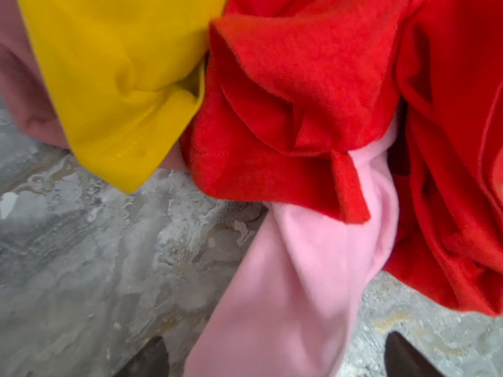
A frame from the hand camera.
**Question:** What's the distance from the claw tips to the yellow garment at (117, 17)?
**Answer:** Roughly 13.1 centimetres.

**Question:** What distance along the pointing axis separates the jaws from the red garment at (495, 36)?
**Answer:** Estimated 4.1 centimetres.

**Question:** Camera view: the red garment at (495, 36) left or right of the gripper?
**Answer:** Right, as far as I can tell.

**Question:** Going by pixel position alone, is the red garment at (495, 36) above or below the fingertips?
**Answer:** The red garment at (495, 36) appears above the fingertips in the 2D image.

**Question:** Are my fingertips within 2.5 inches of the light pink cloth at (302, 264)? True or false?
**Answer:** True

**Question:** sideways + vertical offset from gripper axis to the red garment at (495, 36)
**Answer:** Go 7.6 centimetres right and 9.4 centimetres up.

